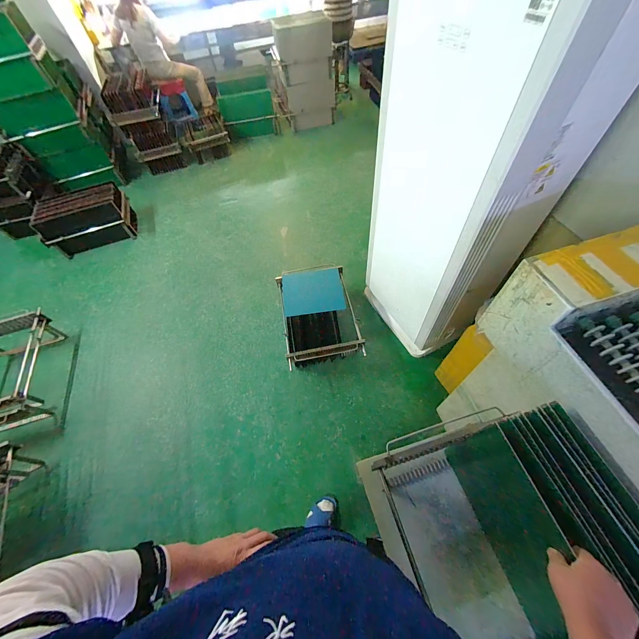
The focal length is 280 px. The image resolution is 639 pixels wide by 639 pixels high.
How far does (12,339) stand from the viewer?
71.86 inches

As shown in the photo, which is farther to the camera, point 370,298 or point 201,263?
point 201,263

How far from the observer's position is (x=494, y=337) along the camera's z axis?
793 millimetres

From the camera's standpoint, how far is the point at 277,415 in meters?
1.57

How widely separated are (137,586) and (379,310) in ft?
5.39

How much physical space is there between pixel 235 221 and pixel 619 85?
2.38 m

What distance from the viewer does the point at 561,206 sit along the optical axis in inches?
48.42

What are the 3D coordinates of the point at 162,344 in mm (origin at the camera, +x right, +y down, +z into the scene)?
(-1034, 164, 1873)

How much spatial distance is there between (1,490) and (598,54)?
250.3 centimetres

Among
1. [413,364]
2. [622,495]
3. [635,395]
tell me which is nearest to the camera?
[622,495]

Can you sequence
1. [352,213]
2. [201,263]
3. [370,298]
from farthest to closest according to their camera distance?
[352,213], [201,263], [370,298]

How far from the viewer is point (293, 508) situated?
1.34 m

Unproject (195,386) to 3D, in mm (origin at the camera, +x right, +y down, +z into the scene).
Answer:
(-746, 398, 1703)

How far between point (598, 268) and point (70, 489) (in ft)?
7.33

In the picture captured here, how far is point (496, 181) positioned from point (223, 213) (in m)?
2.34

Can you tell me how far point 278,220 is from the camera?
2.50 meters

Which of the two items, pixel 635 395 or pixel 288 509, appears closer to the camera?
pixel 635 395

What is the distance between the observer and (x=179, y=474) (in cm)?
147.0

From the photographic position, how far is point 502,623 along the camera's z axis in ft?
2.37

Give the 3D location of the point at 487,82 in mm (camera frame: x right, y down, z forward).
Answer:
(416, -590, 709)

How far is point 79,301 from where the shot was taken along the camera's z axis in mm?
2089

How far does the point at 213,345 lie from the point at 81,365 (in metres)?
0.85
